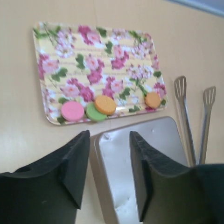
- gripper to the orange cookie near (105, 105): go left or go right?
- left
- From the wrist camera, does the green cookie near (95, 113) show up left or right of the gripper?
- left
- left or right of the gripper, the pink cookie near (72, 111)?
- left
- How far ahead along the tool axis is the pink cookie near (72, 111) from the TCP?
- approximately 144mm
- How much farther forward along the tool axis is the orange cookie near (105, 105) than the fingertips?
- approximately 168mm
